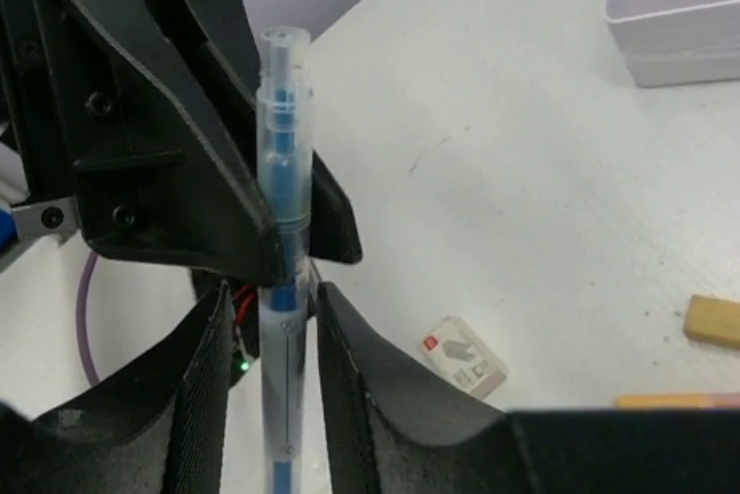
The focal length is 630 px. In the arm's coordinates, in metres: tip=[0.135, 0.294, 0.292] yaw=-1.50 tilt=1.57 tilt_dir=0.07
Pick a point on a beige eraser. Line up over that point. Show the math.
Beige eraser: at (721, 323)
Going straight down, the gripper lands at: (274, 281)
Error right in the picture ~ 0.085 m
Error up in the picture ~ 0.079 m (measured in the arm's xy plane; from this camera angle, the point appears below the landing spot)
Picture right, in the arm's axes = (cos(yaw), sin(yaw)) = (cos(-1.50), sin(-1.50)) = (0.071, -0.997)
Picture up, in the arm's axes = (-sin(yaw), cos(yaw)) = (0.997, 0.071)
Move = error right * picture right + error up * picture up = 0.085 * (0.071, -0.997) + 0.079 * (0.997, 0.071) = (0.085, -0.079) m
New position = tip + move = (0.135, 0.294) + (0.085, -0.079) = (0.220, 0.215) m
Length of the move = sqrt(0.085**2 + (-0.079)**2) = 0.116 m
Lined up before the move (within 0.02 m)? 0.116 >= 0.02, so no
